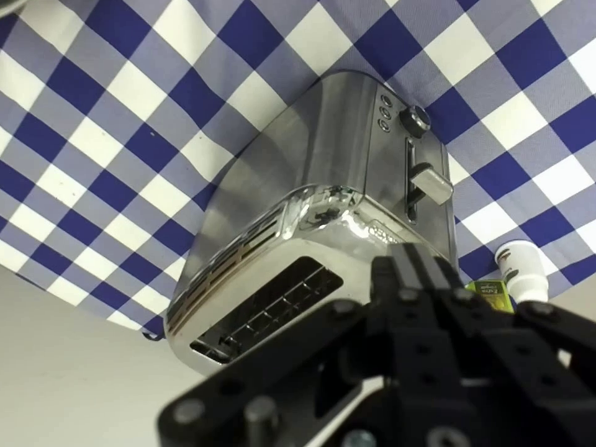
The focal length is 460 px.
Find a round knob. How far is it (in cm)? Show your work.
Position in the image: (415, 120)
Endpoints: (405, 108), (425, 132)
Size in pixels = sqrt((425 - 405)^2 + (132 - 108)^2) = 31 px
Actual size ≈ 2.5 cm
Depth = focal length * actual size / size in pixels = 460 * 2.5 / 31 = 37.1 cm
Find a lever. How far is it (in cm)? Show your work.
Position in the image: (433, 185)
Endpoints: (414, 166), (448, 200)
Size in pixels = sqrt((448 - 414)^2 + (200 - 166)^2) = 48 px
Actual size ≈ 3.5 cm
Depth = focal length * actual size / size in pixels = 460 * 3.5 / 48 = 33.5 cm
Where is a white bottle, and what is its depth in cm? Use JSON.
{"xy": [522, 269], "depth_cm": 46.9}
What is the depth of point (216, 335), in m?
0.365
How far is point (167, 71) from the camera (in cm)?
40.6
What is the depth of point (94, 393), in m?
0.689
